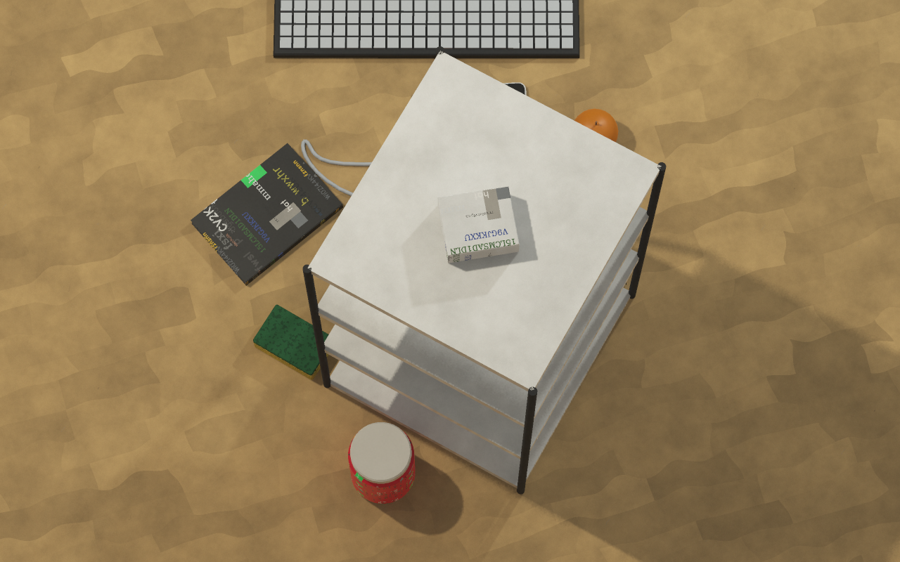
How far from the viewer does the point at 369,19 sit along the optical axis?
3.644m

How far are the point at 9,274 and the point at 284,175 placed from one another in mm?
404

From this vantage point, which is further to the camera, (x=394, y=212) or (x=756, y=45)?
(x=756, y=45)

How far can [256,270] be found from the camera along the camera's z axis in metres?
3.535

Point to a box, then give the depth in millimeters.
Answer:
(478, 224), 2989 millimeters

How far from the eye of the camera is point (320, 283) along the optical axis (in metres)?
3.545

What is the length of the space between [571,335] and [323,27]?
725mm

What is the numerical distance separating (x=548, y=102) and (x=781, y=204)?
35.8 centimetres

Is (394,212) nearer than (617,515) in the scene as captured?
Yes

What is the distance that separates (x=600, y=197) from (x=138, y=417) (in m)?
0.809

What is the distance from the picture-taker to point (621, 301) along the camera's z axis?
3.524 meters

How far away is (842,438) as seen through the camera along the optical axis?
3.480 m

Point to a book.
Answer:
[266,213]

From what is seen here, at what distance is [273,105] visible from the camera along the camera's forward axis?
3624mm

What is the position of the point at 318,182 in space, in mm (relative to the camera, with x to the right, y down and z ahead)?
(-184, -138, 3574)

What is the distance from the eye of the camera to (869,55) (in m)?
3.646

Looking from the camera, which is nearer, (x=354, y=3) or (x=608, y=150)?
(x=608, y=150)

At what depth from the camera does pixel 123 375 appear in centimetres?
350.6

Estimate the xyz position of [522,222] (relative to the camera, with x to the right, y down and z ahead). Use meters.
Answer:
(0.085, -0.069, 3.020)
